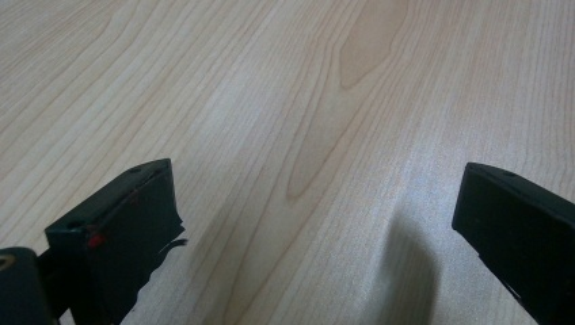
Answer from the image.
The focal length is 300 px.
Query: Point column 204, row 171 — depth? (in inches) Digits only.
Result: 4.7
Query: How far away from the viewer does point column 41, row 19 sit? (in inches) Digits only.
Result: 6.2
Query: Quick check: how far is point column 532, row 268 from point column 41, row 19? (in inches) Digits only.
Result: 9.1
Query: Looking at this photo, what's the depth of point column 532, row 268? (in inches) Digits only.
Result: 2.6
